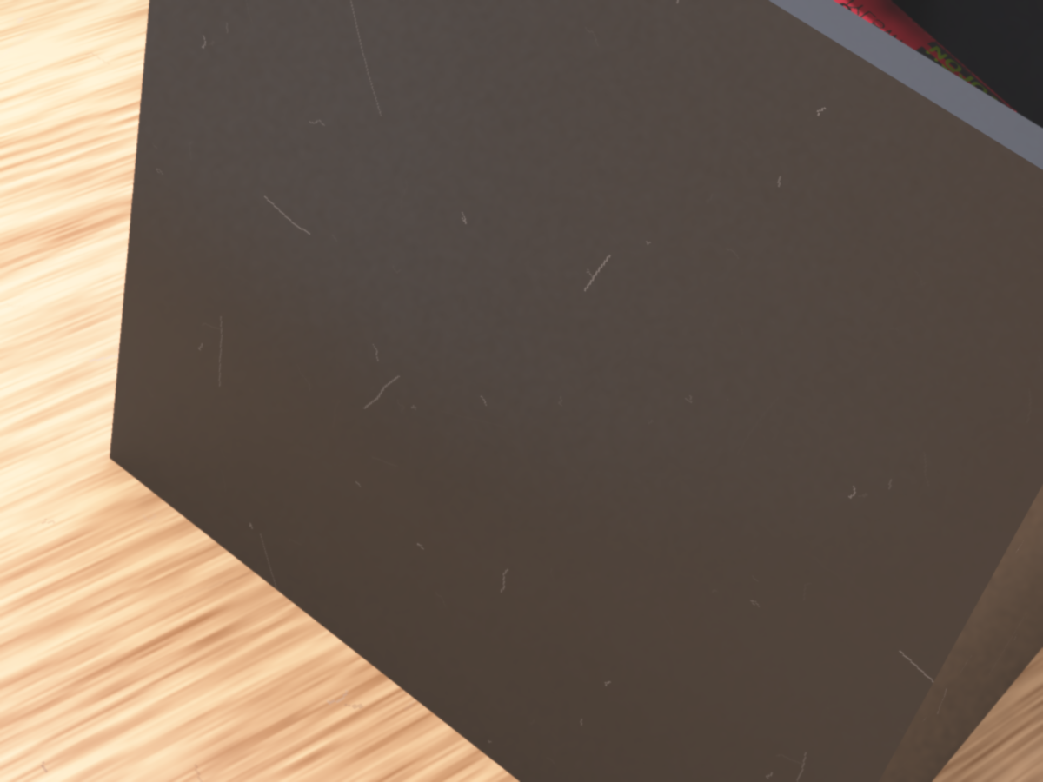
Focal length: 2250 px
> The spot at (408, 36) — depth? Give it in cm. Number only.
40.6
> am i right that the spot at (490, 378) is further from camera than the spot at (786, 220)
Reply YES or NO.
YES
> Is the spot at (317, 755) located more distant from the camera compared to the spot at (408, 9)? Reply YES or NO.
YES
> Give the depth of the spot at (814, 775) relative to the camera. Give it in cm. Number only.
44.1
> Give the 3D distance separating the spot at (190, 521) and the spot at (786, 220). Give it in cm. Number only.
21.7
